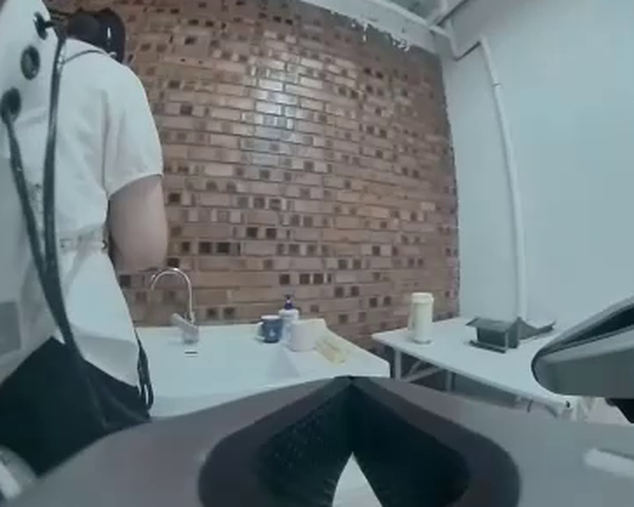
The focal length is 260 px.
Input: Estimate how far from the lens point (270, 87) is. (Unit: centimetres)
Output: The camera is 107 centimetres from point (270, 87).
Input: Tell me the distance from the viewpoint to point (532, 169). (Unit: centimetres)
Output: It's 98 centimetres away.
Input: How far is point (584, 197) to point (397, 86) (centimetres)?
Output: It comes to 115 centimetres.
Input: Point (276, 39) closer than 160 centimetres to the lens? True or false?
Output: true
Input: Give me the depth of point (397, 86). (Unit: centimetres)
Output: It's 134 centimetres away.
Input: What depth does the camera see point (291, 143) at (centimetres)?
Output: The depth is 110 centimetres.
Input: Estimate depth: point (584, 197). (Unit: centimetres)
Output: About 75 centimetres from the camera.
